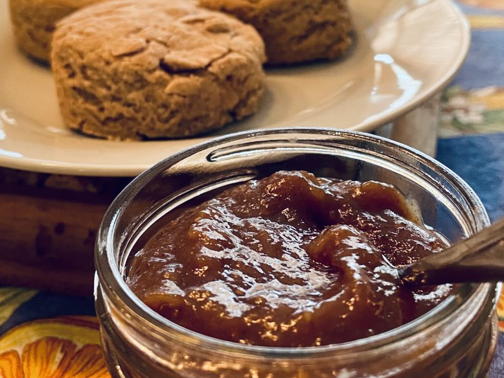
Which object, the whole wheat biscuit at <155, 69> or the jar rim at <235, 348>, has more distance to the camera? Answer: The more distant is the whole wheat biscuit.
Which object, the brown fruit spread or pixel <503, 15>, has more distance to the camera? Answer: The more distant is pixel <503, 15>.
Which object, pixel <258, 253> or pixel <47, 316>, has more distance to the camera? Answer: The more distant is pixel <47, 316>.
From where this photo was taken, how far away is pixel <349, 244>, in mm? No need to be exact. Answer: 184 mm, roughly.
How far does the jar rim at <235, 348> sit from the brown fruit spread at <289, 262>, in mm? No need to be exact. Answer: About 26 mm apart.
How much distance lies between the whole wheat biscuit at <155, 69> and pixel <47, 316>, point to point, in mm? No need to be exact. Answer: Around 80 mm.
